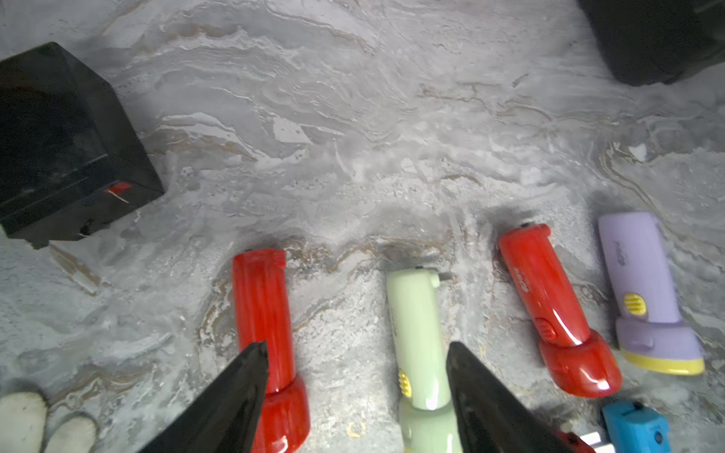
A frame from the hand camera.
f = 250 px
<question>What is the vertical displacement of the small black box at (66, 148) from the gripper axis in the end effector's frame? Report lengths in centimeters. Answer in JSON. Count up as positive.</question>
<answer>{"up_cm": 5.1}</answer>
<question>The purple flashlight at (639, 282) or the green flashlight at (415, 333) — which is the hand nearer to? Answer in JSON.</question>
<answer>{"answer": "green flashlight"}</answer>
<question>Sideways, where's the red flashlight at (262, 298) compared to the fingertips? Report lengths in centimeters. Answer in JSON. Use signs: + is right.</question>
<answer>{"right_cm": -6.5}</answer>
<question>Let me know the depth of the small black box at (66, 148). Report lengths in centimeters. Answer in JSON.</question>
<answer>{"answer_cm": 15.5}</answer>
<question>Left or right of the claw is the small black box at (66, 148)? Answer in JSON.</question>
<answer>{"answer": "left"}</answer>
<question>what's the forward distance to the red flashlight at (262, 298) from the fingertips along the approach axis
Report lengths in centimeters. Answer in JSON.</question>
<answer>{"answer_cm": 6.9}</answer>
